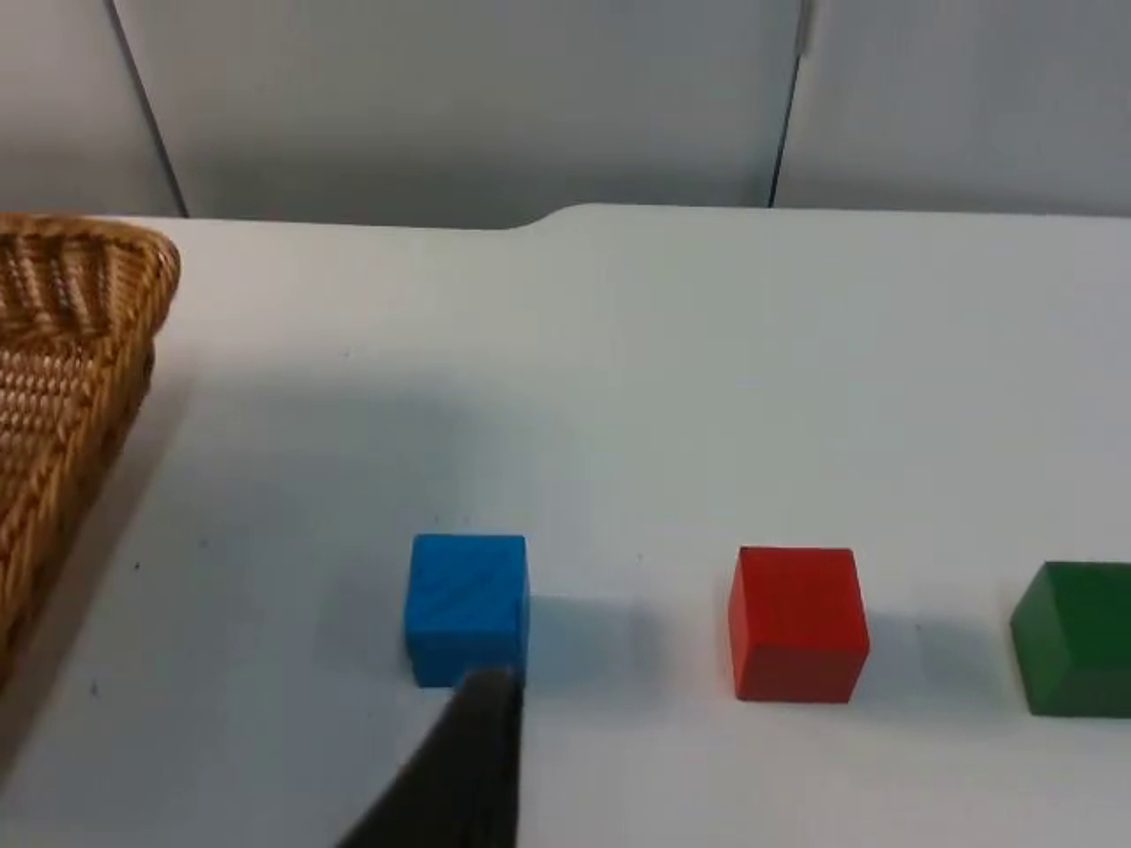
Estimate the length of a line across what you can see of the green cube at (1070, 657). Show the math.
Actual size ≈ 6.3 cm
Opposite edges: (1070, 562), (1070, 716)
Size in the image = 716 - 562 = 154 px
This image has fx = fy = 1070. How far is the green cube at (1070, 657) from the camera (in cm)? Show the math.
Depth = focal length * actual size / size in the image = 1070 * 6.3 / 154 = 43.8 cm
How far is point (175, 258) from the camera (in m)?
0.527
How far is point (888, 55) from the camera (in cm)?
60.3
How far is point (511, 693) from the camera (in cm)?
10.8
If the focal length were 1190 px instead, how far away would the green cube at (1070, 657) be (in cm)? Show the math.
Depth = focal length * actual size / size in the image = 1190 * 6.3 / 154 = 48.7 cm
